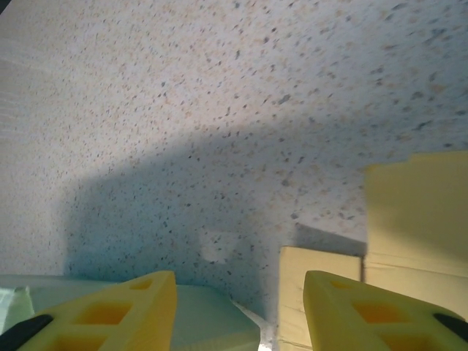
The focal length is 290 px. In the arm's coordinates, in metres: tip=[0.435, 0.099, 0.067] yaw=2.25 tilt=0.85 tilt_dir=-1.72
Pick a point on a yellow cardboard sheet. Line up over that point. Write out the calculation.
Yellow cardboard sheet: pixel (296, 261)
Where the gripper would land: (306, 262)
Error right in the image ≈ -0.005 m
Error up in the image ≈ 0.000 m
Image right, in the arm's axes = (cos(yaw), sin(yaw)) = (cos(2.25), sin(2.25)) = (-0.628, 0.778)
Image up, in the arm's axes = (-sin(yaw), cos(yaw)) = (-0.778, -0.628)
Move = error right × image right + error up × image up = -0.005 × (-0.628, 0.778) + 0.000 × (-0.778, -0.628) = (0.003, -0.004) m
New position = tip + move = (0.435, 0.099) + (0.003, -0.004) = (0.438, 0.095) m
Length of the move = √(0.003² + (-0.004)²) = 0.005 m
Lined up to begin with (within 0.02 m)? 0.005 < 0.02, so yes
